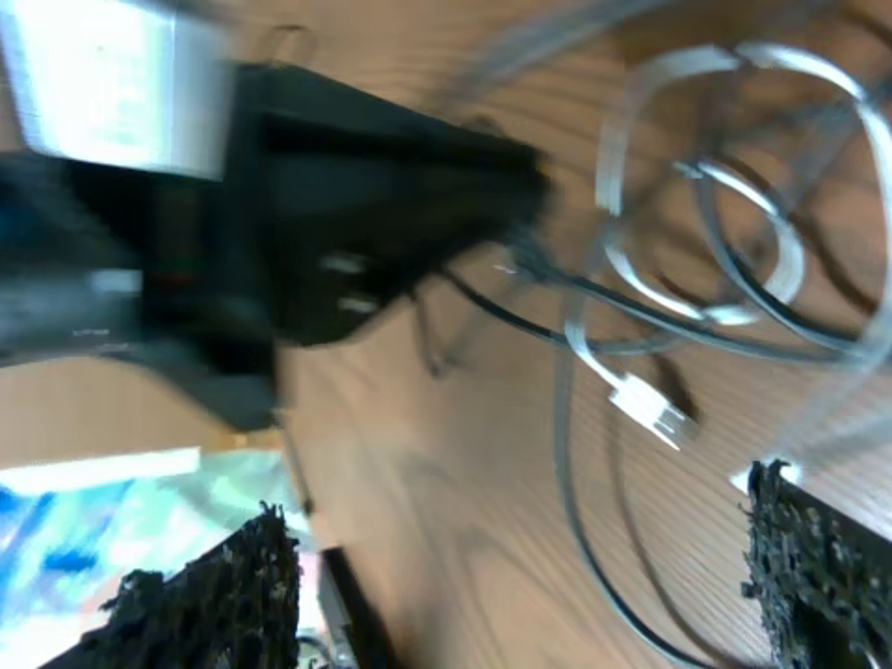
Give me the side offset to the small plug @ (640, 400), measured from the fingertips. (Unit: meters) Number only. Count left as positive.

-0.052

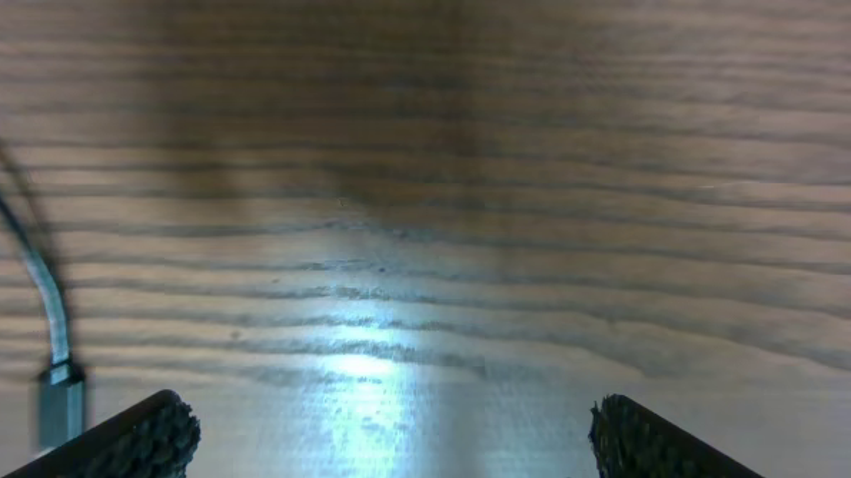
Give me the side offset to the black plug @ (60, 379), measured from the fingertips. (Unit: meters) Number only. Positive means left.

+0.115

